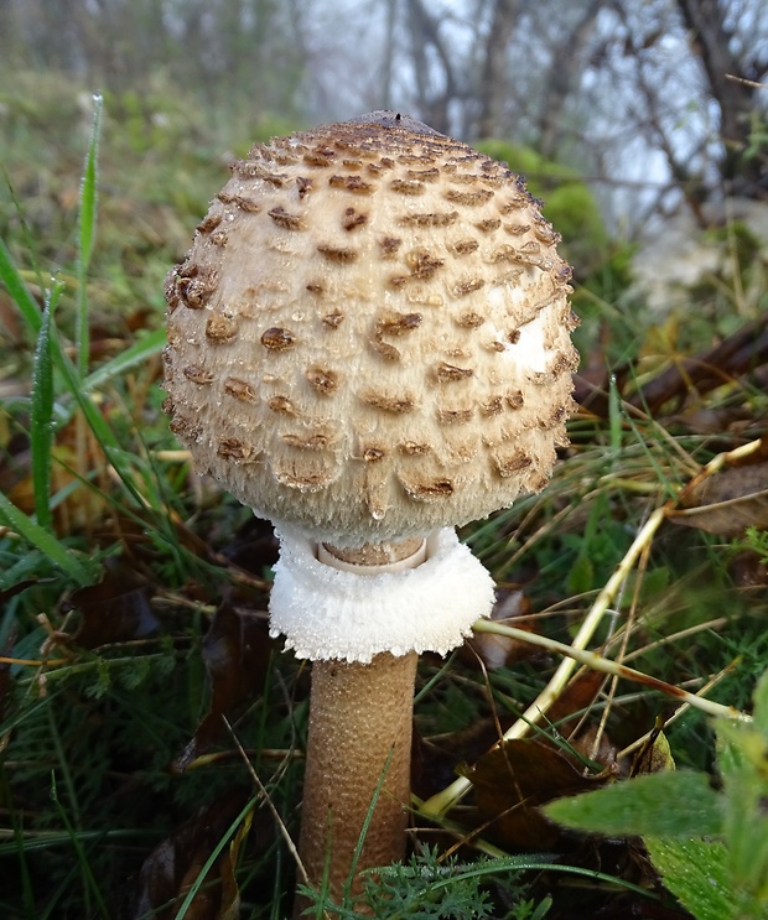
max dimension of the white ring on stem at (375,601): 3.6 centimetres
direct distance the fallen leaf at (229,674)–the white ring on stem at (375,601): 4.3 centimetres
the mushroom stem at (357,768) range from camera: 18.4 centimetres
